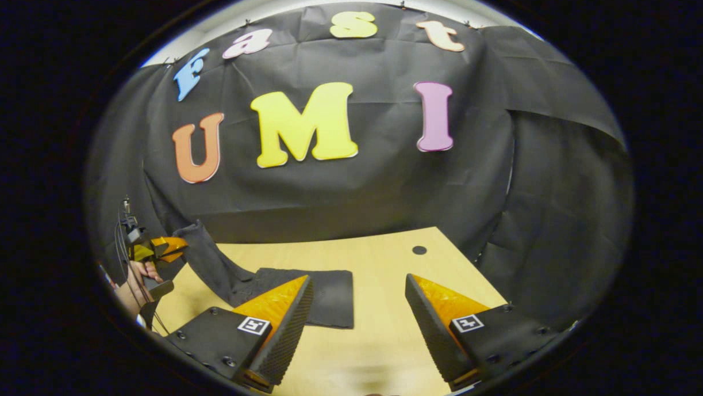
How far would I have to move to get from the spot at pixel (223, 231) to the wooden table located at (384, 331) in a straight line?
A) 43.1 centimeters
B) 73.6 centimeters

B

How far does the wooden table located at (384, 331) lie from the point of view of this shot?
A) 19.9 centimeters
B) 31.8 centimeters
C) 12.4 centimeters

B

the black cloth wall located at (356, 193) further than 40 centimeters from cam
A) Yes
B) No

A

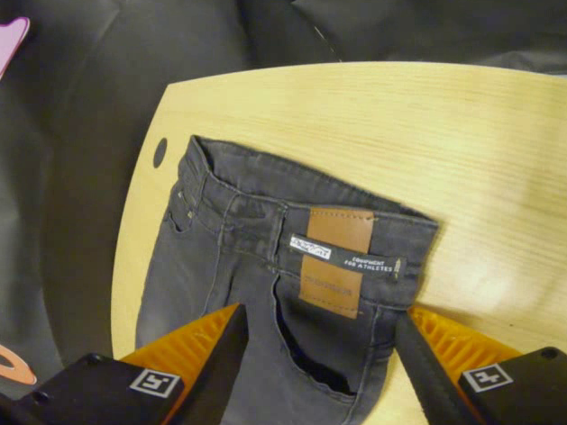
How far would I have to move to get from the small woven label located at (345, 255) to the waistband located at (314, 219) in a straight line?
A) 1.7 centimeters
B) 3.5 centimeters
C) 0.8 centimeters

B

How far does the small woven label located at (345, 255) lie from the point of view of this shot?
A) 16.2 centimeters
B) 31.9 centimeters
C) 8.3 centimeters

A

the waistband located at (314, 219) further than 7.3 centimeters from cam
A) Yes
B) No

A

